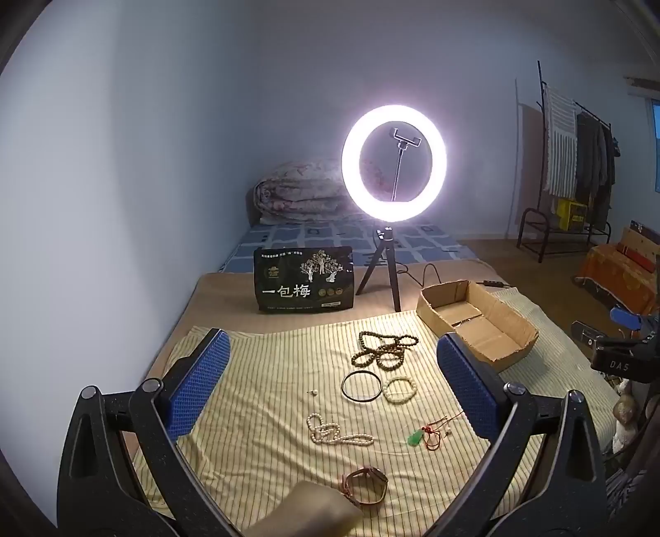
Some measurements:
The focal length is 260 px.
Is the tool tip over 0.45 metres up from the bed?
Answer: No
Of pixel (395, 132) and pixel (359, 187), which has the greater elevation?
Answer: Pixel (395, 132)
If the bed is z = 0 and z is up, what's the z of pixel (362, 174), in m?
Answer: Approx. 0.317 metres
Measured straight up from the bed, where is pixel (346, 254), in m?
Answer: Approx. 0.128 metres
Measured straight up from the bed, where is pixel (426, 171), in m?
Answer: Approx. 0.326 metres
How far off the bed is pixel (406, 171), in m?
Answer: Approx. 0.323 metres
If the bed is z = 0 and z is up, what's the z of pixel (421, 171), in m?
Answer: Approx. 0.325 metres
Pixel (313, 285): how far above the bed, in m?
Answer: Approx. 0.067 metres
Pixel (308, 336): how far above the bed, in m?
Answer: Approx. 0.000 metres
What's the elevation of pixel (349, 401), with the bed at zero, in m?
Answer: Approx. 0.000 metres
